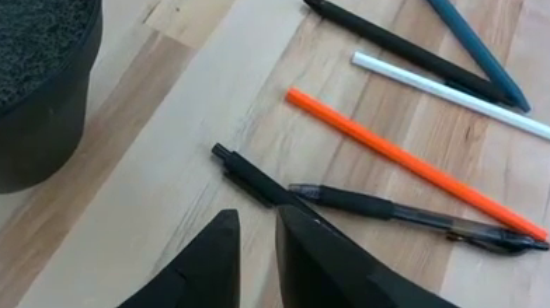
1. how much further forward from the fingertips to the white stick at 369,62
18.7 cm along the approach axis.
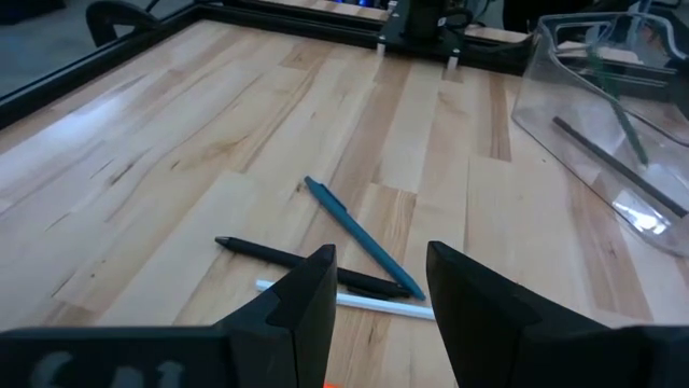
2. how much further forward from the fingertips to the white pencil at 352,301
9.9 cm along the approach axis.
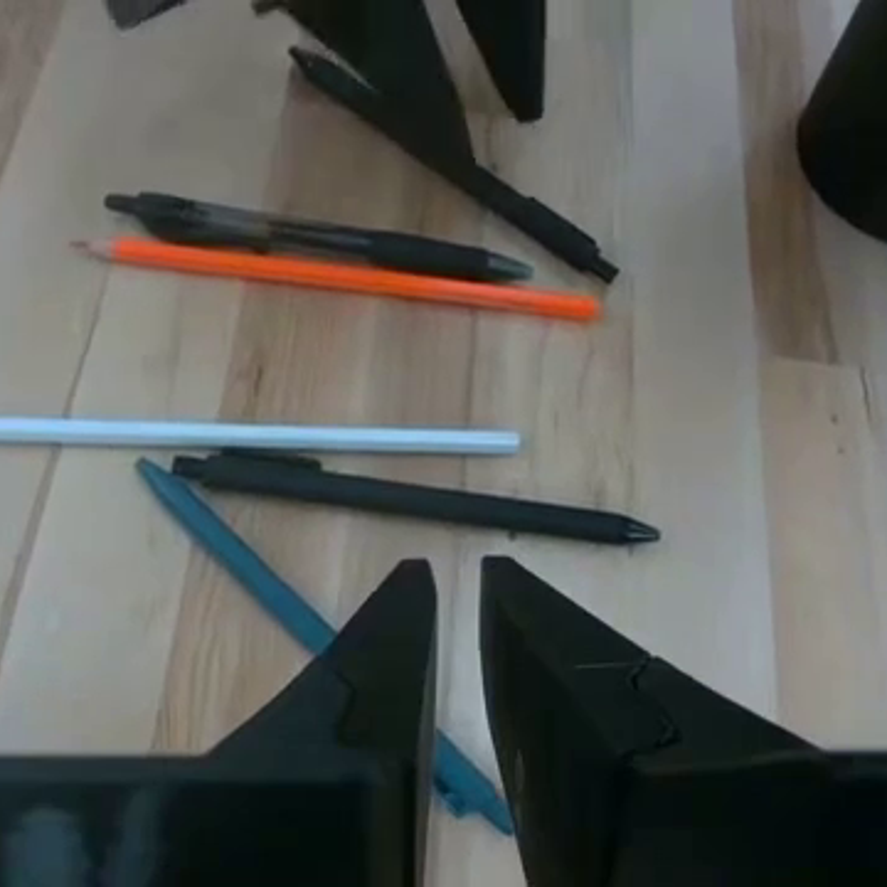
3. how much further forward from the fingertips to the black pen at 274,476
12.1 cm along the approach axis.
